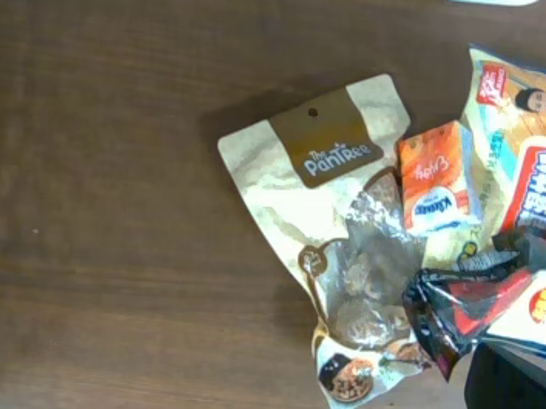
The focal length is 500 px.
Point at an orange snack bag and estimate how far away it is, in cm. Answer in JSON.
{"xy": [441, 198], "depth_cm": 35.0}
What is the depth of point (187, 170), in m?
0.402
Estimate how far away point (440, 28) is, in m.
0.423
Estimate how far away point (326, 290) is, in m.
0.365
